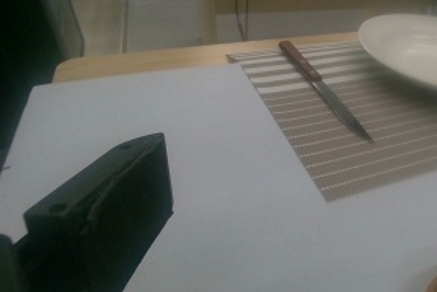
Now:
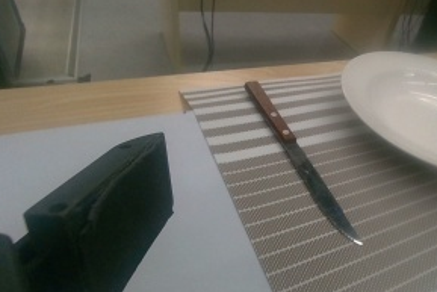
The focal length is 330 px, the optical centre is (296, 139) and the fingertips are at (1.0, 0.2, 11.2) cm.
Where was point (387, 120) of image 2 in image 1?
[399, 61]
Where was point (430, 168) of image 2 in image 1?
[434, 90]
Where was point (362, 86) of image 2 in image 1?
[376, 39]
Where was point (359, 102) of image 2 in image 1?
[373, 48]
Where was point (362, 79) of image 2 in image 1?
[376, 34]
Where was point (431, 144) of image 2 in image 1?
[436, 77]
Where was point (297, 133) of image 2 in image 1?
[323, 75]
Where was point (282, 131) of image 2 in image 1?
[310, 72]
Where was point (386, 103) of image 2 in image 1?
[398, 51]
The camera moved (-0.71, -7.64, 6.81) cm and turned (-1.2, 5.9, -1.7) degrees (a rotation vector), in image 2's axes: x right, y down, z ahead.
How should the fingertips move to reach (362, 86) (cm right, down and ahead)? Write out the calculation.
In image 1: (376, 39)
Lens distortion: small
Without the rotation = (376, 39) rotated by (1.2, -5.9, 1.7) degrees = (344, 35)
Parallax in y = 35 - 86 = -51 px
Pixels from centre = 35 - 139 = -104 px
Depth = (focal length * move down - pixels from centre * move ahead) / parallax = (330 * (-7.64) - (-104) * 6.81) / (-51) = (-2521.2 - (-708.24)) / (-51) = -1812.96 / (-51) = 35.5 cm
Right of the camera = (x - centre x) * depth / focal length = (362 - 296) * 35.5 / 330 = 7.1 cm
Down from the camera = (y - centre y) * depth / focal length = (86 - 139) * 35.5 / 330 = -5.7 cm
From the fingertips = (right, down, depth) - fingertips = (7.1, -5.7, 35.5) - (1.0, 0.2, 11.2) = (6.1, -5.9, 24.3) cm
Is that point where the fingertips would close? no
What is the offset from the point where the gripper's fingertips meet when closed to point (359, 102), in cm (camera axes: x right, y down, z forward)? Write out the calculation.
In image 1: (373, 48)
Lens distortion: small
Without the rotation = (373, 48) rotated by (1.2, -5.9, 1.7) degrees = (341, 44)
Parallax in y = 44 - 102 = -58 px
Pixels from centre = 44 - 139 = -95 px
Depth = (focal length * move down - pixels from centre * move ahead) / parallax = (330 * (-7.64) - (-95) * 6.81) / (-58) = (-2521.2 - (-646.95)) / (-58) = -1874.25 / (-58) = 32.3 cm
Right of the camera = (x - centre x) * depth / focal length = (359 - 296) * 32.3 / 330 = 6.2 cm
Down from the camera = (y - centre y) * depth / focal length = (102 - 139) * 32.3 / 330 = -3.6 cm
From the fingertips = (right, down, depth) - fingertips = (6.2, -3.6, 32.3) - (1.0, 0.2, 11.2) = (5.2, -3.8, 21.1) cm
Is that point where the fingertips would close? no
